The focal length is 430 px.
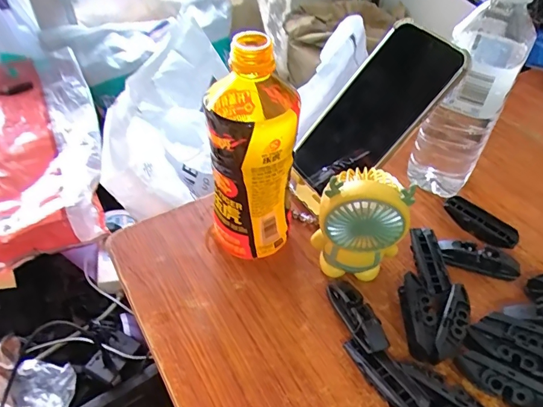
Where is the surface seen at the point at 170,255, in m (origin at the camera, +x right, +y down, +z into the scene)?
(-0.094, 0.048, 0.396)

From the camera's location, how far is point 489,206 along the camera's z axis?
0.454m

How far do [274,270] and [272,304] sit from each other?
0.036 metres

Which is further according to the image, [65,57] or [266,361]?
[65,57]

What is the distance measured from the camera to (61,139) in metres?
0.796

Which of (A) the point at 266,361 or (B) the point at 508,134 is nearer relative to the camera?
(A) the point at 266,361

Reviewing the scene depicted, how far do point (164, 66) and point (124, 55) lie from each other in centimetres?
32.5

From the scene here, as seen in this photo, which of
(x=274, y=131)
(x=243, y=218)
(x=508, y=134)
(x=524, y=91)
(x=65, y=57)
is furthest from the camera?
(x=65, y=57)

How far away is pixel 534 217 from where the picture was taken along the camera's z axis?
0.445m

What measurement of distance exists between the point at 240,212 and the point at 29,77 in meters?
0.723

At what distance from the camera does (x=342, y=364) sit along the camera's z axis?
0.327 metres

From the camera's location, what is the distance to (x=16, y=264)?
2.400ft

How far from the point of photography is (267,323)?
1.146 feet

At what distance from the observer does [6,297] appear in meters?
0.743

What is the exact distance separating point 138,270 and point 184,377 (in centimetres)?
11.1

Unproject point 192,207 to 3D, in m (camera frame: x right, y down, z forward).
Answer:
(-0.081, 0.004, 0.439)

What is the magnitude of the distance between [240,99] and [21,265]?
0.598 m

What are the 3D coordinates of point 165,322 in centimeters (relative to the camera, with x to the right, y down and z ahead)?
(-8.6, 9.6, 34.7)

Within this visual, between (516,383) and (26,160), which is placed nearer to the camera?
(516,383)

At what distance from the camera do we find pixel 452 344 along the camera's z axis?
32.5 cm

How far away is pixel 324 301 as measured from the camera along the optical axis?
364 millimetres

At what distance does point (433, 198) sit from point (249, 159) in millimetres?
242

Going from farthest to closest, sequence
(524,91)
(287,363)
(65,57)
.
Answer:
1. (65,57)
2. (524,91)
3. (287,363)
